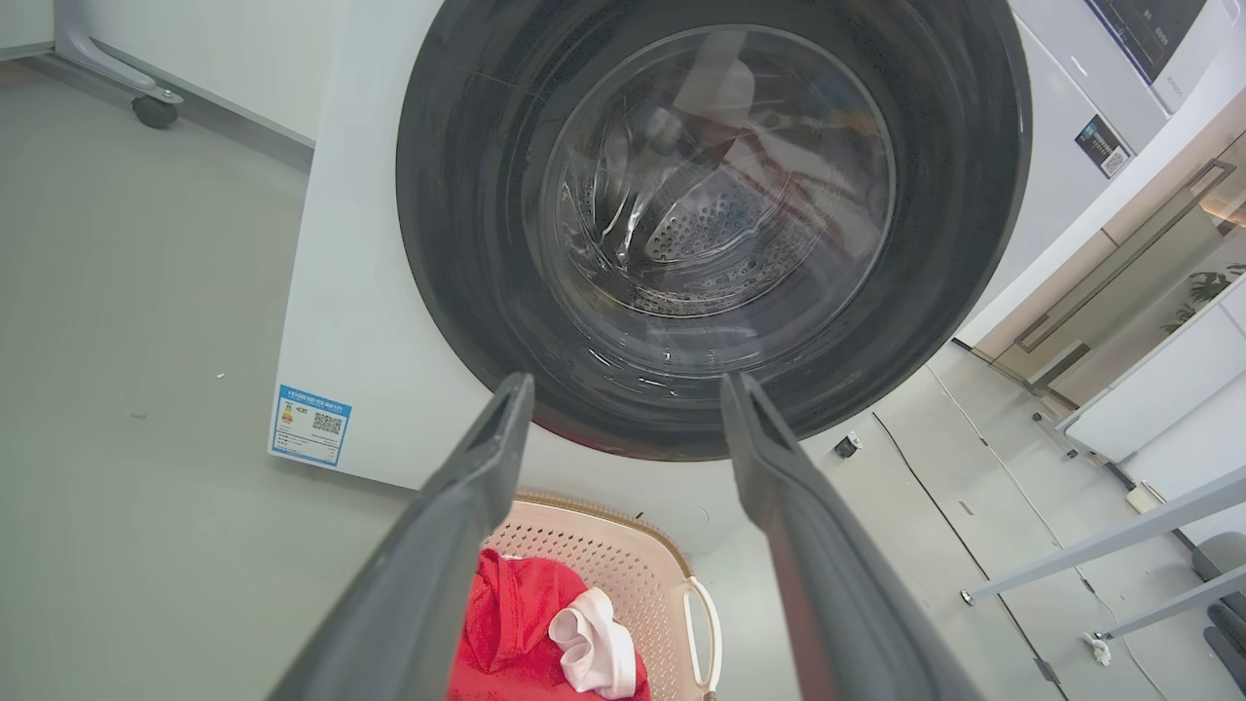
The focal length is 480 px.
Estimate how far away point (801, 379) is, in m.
0.493
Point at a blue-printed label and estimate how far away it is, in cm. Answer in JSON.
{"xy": [313, 417], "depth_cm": 51.3}
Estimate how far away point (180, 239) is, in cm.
68.9
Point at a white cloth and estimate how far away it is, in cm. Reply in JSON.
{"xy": [595, 641], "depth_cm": 48.2}
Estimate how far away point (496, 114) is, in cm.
32.7
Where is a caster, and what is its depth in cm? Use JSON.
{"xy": [158, 113], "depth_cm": 83.8}
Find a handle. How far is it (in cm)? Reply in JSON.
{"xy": [715, 660], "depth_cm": 46.8}
